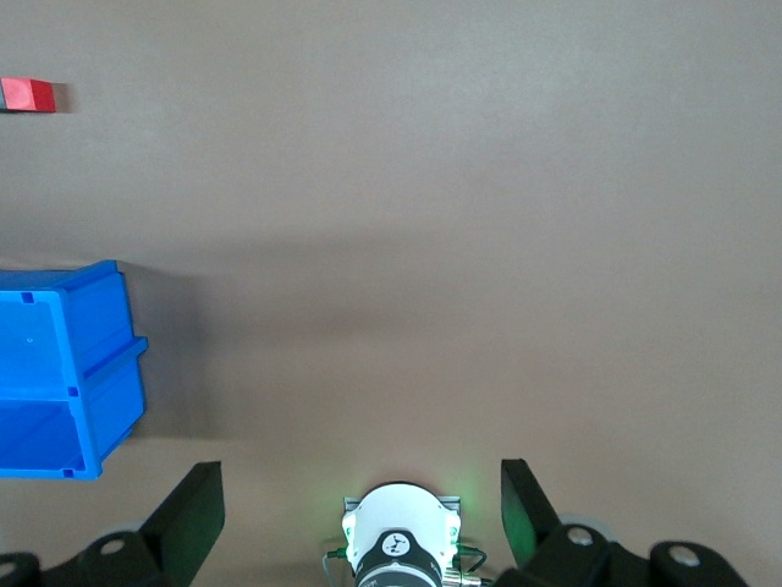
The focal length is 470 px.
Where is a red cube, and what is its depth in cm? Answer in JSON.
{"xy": [28, 94], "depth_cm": 56.7}
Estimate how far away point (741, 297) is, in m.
0.629
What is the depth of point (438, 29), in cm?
55.3
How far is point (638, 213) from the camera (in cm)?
60.3
